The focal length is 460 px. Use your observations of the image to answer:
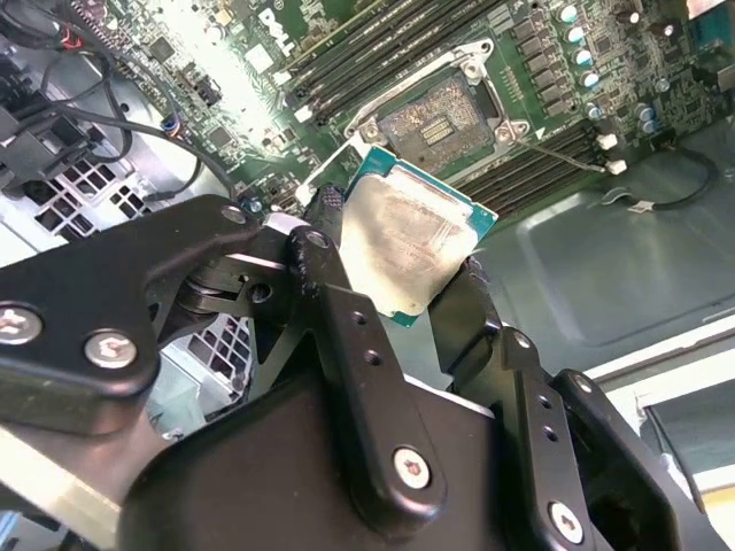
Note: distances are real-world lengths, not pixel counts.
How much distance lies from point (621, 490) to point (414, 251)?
0.081 meters

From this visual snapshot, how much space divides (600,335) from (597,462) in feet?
0.487

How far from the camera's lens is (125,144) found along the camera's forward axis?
0.287 metres

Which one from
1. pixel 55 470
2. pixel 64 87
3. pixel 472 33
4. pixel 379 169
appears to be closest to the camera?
pixel 55 470

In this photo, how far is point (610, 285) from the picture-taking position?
25.0cm

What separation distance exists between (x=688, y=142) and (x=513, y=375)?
0.276 meters

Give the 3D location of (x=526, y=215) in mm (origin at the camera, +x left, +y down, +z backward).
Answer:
(-115, -42, -325)

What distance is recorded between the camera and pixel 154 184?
1.087ft

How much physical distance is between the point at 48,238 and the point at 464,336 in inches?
9.57

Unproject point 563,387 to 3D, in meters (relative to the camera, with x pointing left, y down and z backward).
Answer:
(-0.048, 0.027, -0.109)

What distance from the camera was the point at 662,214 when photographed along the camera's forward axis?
0.264 metres

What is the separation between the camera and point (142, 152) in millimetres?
318

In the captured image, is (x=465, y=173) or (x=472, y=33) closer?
(x=472, y=33)

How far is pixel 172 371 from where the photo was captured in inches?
12.20

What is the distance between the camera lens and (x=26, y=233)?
0.250m

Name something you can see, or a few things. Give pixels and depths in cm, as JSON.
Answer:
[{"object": "cpu", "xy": [414, 246], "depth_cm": 14.2}]

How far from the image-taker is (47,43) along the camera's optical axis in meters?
0.253
